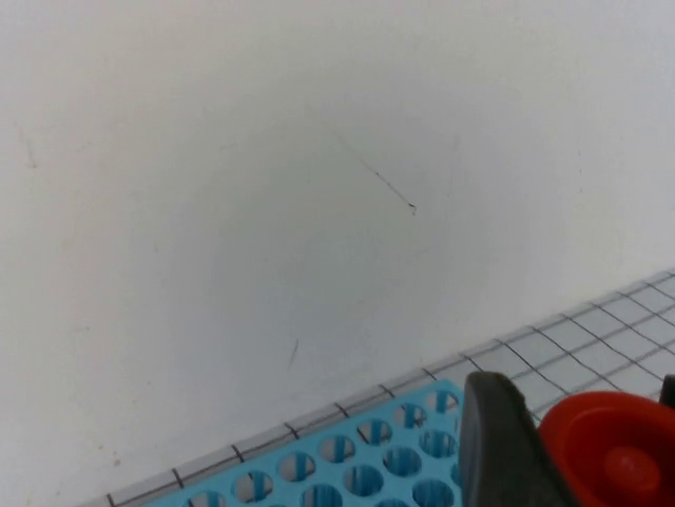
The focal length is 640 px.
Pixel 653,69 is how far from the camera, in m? About 0.61 m
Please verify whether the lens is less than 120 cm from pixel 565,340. Yes
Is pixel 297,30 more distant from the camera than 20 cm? Yes
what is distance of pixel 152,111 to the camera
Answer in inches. About 15 in
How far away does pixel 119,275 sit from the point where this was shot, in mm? About 419 mm
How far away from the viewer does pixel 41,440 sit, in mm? About 453 mm
